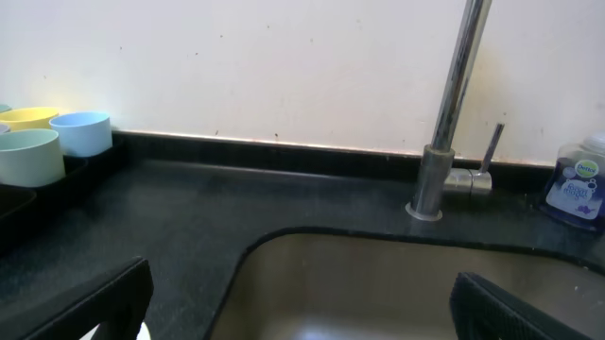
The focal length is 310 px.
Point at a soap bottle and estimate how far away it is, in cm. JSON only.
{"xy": [574, 192], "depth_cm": 40.6}
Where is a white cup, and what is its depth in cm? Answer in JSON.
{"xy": [32, 168], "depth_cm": 37.2}
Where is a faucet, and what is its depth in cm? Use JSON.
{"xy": [441, 178], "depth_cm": 38.4}
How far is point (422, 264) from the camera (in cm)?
37.7
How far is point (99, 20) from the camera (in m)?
0.457
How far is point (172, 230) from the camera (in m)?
0.365
